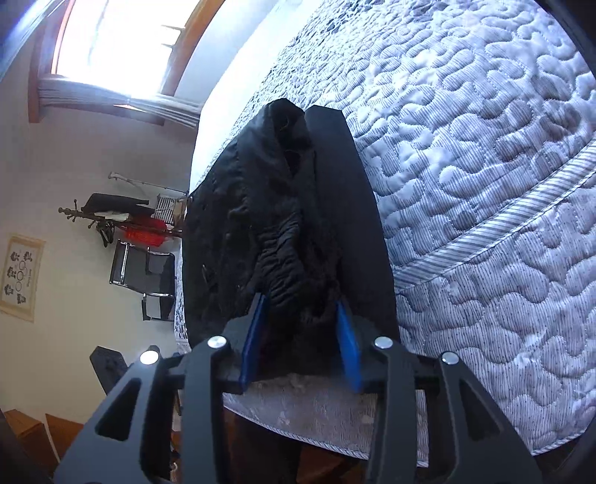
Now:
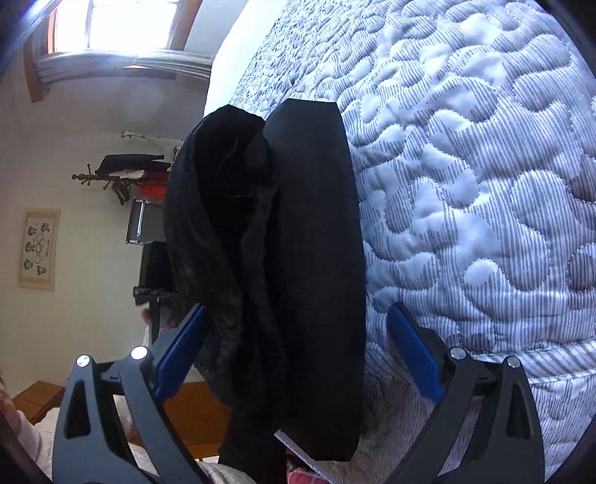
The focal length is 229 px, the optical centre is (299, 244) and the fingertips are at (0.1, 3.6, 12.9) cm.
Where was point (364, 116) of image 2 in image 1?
[360, 119]
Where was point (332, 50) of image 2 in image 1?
[332, 85]
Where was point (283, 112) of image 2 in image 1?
[310, 113]
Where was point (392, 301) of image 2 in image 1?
[397, 222]
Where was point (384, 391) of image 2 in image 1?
[410, 299]
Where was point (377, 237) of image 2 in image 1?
[379, 183]
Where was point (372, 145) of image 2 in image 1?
[367, 133]
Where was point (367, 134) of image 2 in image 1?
[364, 128]
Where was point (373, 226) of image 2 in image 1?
[375, 177]
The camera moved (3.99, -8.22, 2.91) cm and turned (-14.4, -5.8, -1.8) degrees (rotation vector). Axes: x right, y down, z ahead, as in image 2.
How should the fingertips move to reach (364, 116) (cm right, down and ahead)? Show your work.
Match in image 1: (360, 119)
Lens distortion: too large to triangulate
Estimated depth ≈ 11.8 cm
Right of the camera ≈ 3.9 cm
Down from the camera ≈ -7.7 cm
From the fingertips = (right, down, depth) - fingertips = (3.9, -7.7, 11.8) - (0.1, 3.6, 12.9) = (3.8, -11.3, -1.1) cm
Between the fingers? no
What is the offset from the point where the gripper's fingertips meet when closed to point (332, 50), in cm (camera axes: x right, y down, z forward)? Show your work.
Match in image 1: (332, 85)
Lens distortion: noticeable, but triangulation still works here
Without the rotation = (332, 85) rotated by (14.4, 5.8, 1.8) degrees = (376, -25)
Disparity in y = -25 - 50 = -75 px
Pixels from centre = -25 - 244 = -269 px
Depth = (focal length × move down - pixels from centre × move ahead) / disparity = (229 × (-8.22) - (-269) × 2.91) / (-75) = (-1882.38 - (-782.79)) / (-75) = -1099.59 / (-75) = 14.7 cm
Right of the camera ≈ 2.9 cm
Down from the camera ≈ -17.3 cm
From the fingertips = (right, down, depth) - fingertips = (2.9, -17.3, 14.7) - (0.1, 3.6, 12.9) = (2.8, -20.9, 1.8) cm
Between the fingers? no
